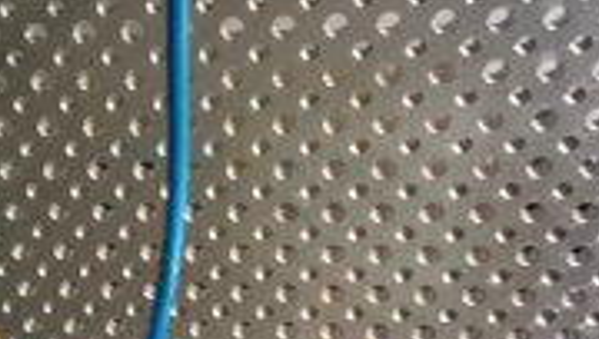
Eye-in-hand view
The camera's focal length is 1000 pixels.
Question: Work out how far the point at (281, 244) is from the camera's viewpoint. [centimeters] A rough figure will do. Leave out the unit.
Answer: 44

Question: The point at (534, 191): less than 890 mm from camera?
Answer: yes

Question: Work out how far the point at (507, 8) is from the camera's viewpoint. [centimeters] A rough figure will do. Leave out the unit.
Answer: 40

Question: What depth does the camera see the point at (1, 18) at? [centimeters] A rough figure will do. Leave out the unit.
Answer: 40

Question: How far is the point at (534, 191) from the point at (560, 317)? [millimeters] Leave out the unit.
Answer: 62

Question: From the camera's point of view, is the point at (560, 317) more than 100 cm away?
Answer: no

